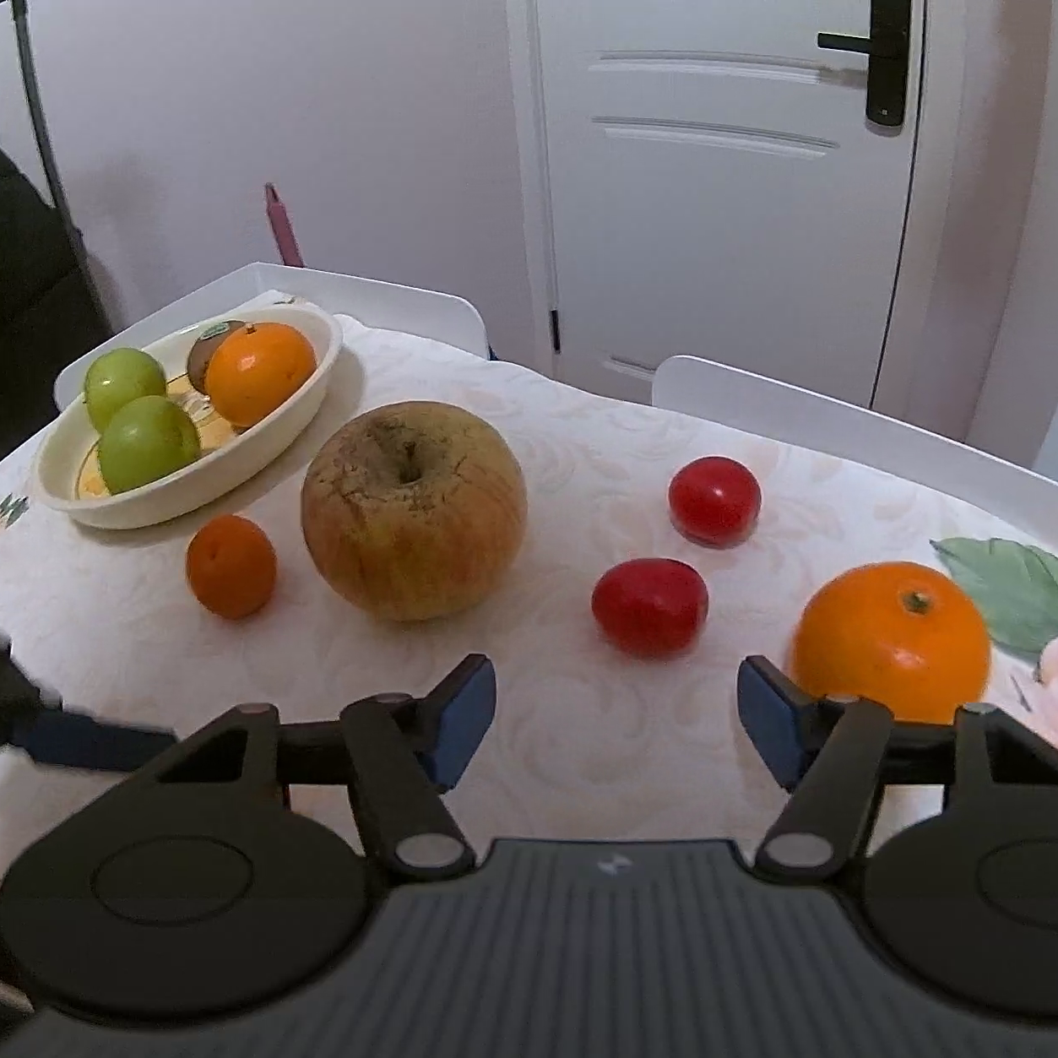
If the green apple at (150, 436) were knocked directly away from the red fruit at (713, 493), would it slide toward the right or left edge of the picture?
A. left
B. right
Answer: A
From the camera's view, does putting your hand on the right side of the green apple and pushing move the green apple toward the red fruit at (713, 493)?
A. no
B. yes
Answer: A
